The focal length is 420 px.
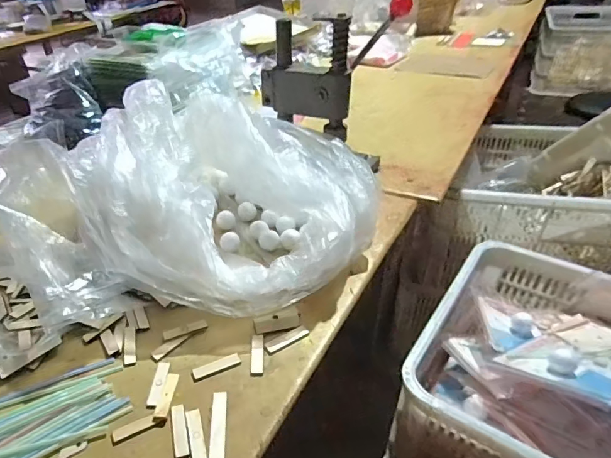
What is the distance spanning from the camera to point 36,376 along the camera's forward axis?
483 millimetres

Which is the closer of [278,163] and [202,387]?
[202,387]

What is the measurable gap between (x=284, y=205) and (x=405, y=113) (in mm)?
729

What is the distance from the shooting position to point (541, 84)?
7.989ft

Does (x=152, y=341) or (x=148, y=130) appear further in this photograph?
(x=148, y=130)

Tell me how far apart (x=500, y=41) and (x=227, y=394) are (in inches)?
68.81

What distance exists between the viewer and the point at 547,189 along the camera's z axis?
138.4 centimetres

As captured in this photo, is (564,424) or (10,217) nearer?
(10,217)

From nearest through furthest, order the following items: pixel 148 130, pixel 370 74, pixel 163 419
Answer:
pixel 163 419 → pixel 148 130 → pixel 370 74

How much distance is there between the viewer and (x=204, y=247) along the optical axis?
55.6 cm

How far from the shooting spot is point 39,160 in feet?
1.965

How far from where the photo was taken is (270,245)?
702mm

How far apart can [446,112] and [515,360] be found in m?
0.729

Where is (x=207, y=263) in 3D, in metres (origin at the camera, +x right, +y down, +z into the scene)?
(-0.134, 0.046, 0.554)

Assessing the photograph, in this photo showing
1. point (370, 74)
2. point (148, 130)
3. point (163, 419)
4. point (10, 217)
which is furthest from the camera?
point (370, 74)

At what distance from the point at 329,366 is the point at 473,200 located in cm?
57.3

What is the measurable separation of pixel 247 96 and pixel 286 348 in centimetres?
100.8

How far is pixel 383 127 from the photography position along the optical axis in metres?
1.188

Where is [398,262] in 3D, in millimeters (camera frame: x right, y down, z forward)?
(257, 98, 1288)

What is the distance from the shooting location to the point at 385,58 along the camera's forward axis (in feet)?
5.213

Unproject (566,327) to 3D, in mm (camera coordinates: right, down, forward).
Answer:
(422, 166, 784)

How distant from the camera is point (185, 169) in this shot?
0.641 m

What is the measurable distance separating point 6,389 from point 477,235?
1074 millimetres
